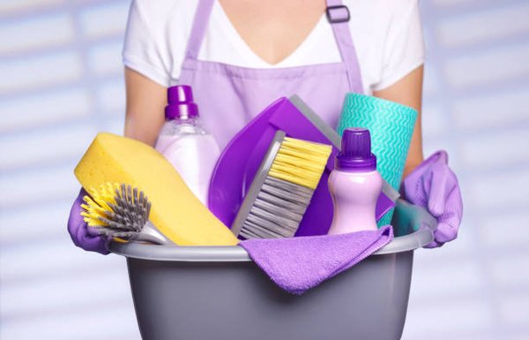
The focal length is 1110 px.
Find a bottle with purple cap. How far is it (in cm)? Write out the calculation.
Position in the image: (188, 141)
Edges: (173, 86), (204, 204)
Span in the image = √((204 - 173)² + (204 - 86)²) = 122 px
Physical span ≈ 15.4 cm
Distance from the camera = focal length × physical span / span in the image = 1110 × 15.4 / 122 = 140.1 cm
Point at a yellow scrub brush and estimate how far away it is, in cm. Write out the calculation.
Position in the image: (281, 188)
Edges: (247, 238), (310, 142)
Span in the image = √((310 - 247)² + (238 - 142)²) = 115 px
Physical span ≈ 14.0 cm
Distance from the camera = focal length × physical span / span in the image = 1110 × 14.0 / 115 = 135.1 cm
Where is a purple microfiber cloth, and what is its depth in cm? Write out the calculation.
Position in the image: (313, 255)
Edges: (258, 264), (392, 238)
Span in the image = √((392 - 258)² + (264 - 238)²) = 136 px
Physical span ≈ 14.7 cm
Distance from the camera = focal length × physical span / span in the image = 1110 × 14.7 / 136 = 120.0 cm
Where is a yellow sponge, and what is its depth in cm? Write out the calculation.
Position in the image: (156, 186)
Edges: (93, 144), (232, 245)
Span in the image = √((232 - 93)² + (245 - 144)²) = 172 px
Physical span ≈ 20.0 cm
Distance from the camera = focal length × physical span / span in the image = 1110 × 20.0 / 172 = 129.1 cm
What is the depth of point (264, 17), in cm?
158.0
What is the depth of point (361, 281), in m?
1.233
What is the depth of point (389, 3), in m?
1.596
